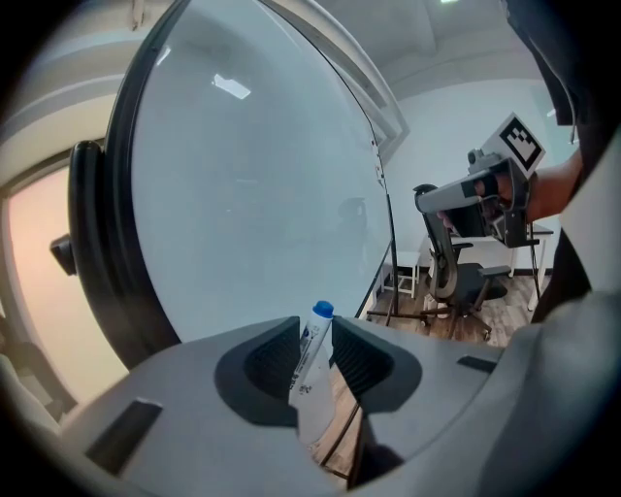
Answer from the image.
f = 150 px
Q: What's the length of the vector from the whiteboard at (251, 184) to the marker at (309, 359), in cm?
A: 17 centimeters.
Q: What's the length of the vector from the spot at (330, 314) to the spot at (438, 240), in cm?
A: 122 centimeters.
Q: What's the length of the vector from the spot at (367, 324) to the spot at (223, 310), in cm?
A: 11 centimeters.
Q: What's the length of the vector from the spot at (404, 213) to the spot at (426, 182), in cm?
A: 52 centimeters.
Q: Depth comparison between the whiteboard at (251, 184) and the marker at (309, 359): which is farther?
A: The whiteboard.
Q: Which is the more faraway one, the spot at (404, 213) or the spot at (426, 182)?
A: The spot at (404, 213).
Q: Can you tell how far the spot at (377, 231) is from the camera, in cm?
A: 59 centimeters.
